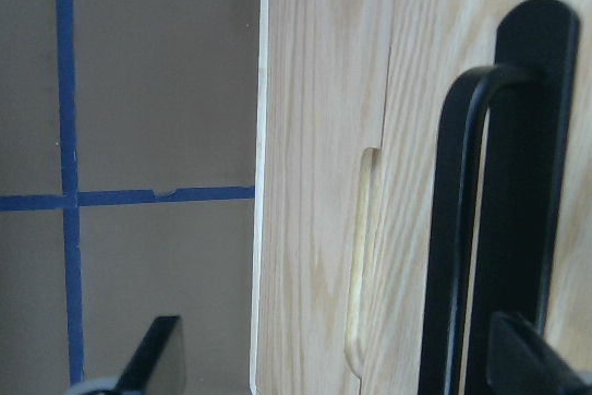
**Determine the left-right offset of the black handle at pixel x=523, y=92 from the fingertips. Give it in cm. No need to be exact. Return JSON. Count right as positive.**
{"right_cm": 6}

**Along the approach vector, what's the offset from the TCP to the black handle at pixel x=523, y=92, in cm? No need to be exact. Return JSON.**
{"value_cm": 2}

